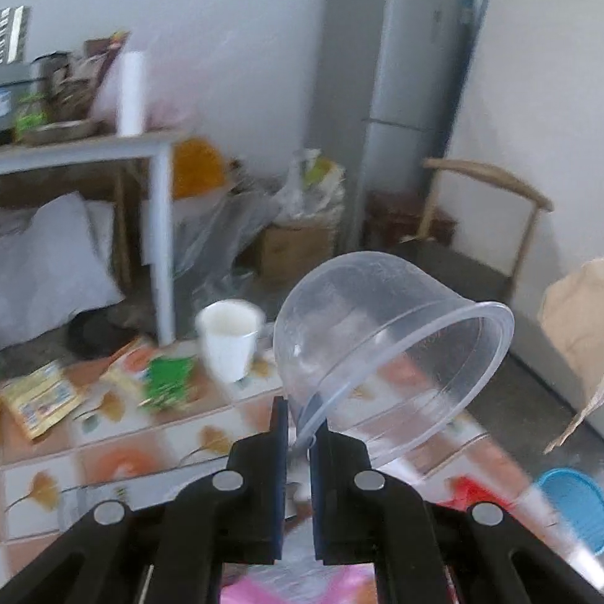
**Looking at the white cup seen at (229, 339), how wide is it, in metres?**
0.074m

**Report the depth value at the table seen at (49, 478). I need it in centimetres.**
30.3cm

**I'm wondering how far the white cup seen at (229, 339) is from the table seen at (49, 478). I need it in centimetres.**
25.9cm

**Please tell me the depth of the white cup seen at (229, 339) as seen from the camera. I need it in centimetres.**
42.5cm

